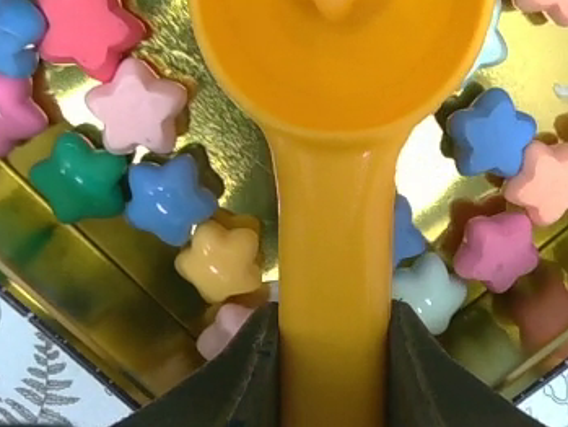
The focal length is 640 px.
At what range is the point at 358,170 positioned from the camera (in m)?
0.115

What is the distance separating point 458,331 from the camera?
0.180 metres

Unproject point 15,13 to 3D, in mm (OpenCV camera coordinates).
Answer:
(-60, -45, 150)

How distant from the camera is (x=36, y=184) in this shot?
0.171 metres

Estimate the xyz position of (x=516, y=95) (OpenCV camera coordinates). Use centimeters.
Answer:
(6.5, -3.3, 17.4)

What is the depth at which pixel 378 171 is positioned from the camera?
0.116 metres

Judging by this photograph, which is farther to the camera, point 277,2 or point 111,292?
point 111,292

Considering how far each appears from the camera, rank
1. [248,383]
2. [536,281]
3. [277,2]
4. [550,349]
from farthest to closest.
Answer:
[536,281] → [550,349] → [277,2] → [248,383]

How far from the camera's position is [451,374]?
9.7 centimetres

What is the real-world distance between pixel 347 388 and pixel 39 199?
10.3 centimetres

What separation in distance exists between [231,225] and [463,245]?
64 millimetres

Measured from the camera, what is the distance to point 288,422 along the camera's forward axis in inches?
4.70

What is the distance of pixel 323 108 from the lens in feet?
0.375

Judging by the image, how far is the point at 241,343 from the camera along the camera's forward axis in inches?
4.55

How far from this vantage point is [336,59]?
4.55 inches

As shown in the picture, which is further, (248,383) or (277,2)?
(277,2)

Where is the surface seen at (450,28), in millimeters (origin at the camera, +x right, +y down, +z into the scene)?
(29, -33, 112)

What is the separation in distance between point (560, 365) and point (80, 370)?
14.0 centimetres

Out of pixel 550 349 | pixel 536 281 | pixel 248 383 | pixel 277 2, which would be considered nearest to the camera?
pixel 248 383

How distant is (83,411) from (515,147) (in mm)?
152

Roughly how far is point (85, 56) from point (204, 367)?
8.9cm

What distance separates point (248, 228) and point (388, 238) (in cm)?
6.3

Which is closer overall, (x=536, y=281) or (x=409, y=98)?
(x=409, y=98)
